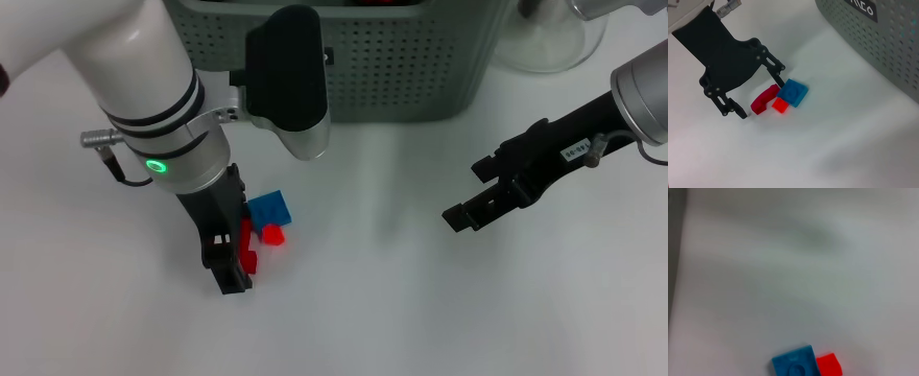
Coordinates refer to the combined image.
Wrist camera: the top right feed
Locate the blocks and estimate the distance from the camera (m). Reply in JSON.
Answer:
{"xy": [781, 100], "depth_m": 0.320}

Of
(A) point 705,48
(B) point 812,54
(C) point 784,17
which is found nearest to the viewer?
(A) point 705,48

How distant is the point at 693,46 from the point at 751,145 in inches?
5.85

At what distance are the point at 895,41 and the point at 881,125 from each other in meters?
0.10

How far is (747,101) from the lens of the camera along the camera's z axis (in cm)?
35.7

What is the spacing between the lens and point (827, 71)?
13.04 inches

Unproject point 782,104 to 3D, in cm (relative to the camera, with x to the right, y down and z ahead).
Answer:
(-1.8, 1.2, 32.1)

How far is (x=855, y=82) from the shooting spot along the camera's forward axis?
1.013 feet

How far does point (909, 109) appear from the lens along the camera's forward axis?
26.9cm

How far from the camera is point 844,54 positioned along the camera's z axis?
335mm

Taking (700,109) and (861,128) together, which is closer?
(861,128)

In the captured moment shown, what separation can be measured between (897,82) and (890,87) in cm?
2.1

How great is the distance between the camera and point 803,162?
28.3cm

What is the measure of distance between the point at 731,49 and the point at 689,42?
0.136ft

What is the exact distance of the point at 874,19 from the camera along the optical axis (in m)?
0.22

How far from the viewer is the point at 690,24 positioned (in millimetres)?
216

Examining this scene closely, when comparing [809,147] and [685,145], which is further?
[685,145]

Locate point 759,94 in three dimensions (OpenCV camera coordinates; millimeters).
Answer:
(-54, 0, 354)
